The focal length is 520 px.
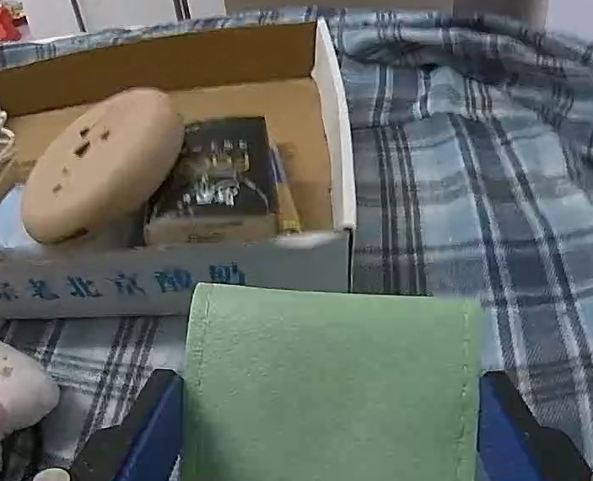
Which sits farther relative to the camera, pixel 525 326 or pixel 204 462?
pixel 525 326

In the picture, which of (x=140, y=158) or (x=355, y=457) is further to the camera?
(x=140, y=158)

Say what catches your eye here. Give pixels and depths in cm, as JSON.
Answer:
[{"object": "green folded cloth", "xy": [326, 466], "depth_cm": 10.7}]

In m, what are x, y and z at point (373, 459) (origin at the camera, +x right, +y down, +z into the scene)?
(0.017, 0.049, 0.107)

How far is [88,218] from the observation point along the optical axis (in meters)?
0.174

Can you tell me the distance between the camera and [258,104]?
0.983 feet

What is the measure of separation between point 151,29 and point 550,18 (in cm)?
105.3

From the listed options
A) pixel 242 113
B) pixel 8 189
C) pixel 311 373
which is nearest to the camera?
pixel 311 373

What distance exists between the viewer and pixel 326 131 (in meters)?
0.267

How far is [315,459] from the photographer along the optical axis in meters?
0.108

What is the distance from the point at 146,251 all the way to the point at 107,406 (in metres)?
0.059

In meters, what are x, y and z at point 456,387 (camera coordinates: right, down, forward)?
(0.036, 0.033, 0.110)

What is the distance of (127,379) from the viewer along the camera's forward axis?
0.179 metres

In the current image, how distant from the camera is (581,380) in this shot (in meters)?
0.158

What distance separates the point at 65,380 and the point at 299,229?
0.359ft

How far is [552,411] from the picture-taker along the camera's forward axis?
0.152 metres

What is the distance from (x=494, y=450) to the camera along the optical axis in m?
0.098

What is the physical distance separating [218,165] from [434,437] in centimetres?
12.9
